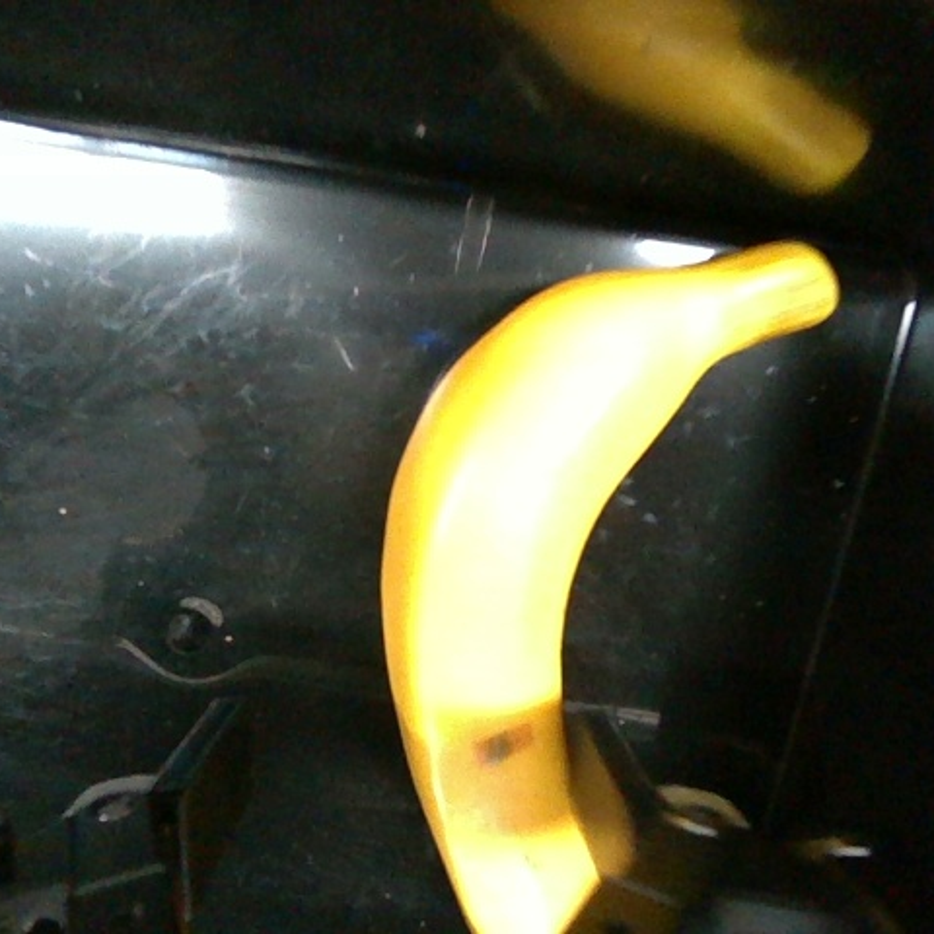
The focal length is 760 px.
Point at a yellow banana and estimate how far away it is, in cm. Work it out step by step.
Position in the image: (532, 565)
Edge pixels: (443, 859), (660, 269)
Apparent span = sqrt((660 - 443)^2 + (859 - 269)^2) = 629 px
Physical span ≈ 11.9 cm
Depth = focal length * physical span / apparent span = 760 * 11.9 / 629 = 14.4 cm
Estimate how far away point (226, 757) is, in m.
0.139
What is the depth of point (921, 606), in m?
0.149
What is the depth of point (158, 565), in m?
0.174
